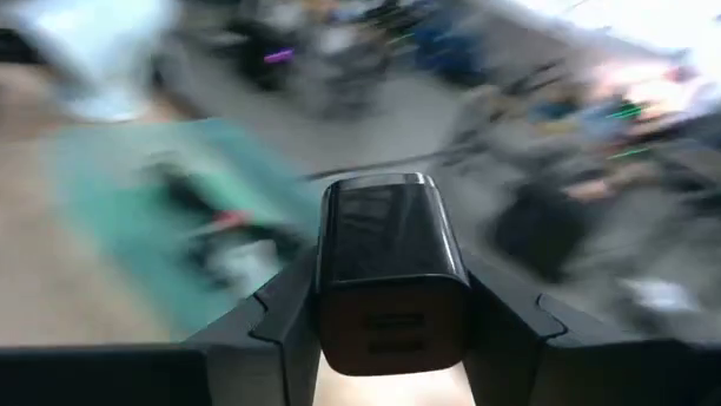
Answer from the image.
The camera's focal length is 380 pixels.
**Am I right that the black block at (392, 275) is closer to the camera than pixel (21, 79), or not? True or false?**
True

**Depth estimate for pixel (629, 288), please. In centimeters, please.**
Approx. 260.9 centimeters

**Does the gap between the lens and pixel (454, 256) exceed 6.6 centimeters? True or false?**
True

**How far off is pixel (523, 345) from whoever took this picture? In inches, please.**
Approx. 2.7 inches

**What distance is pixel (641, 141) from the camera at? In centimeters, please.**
Approx. 283.1 centimeters

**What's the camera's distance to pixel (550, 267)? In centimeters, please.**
Approx. 236.0 centimeters

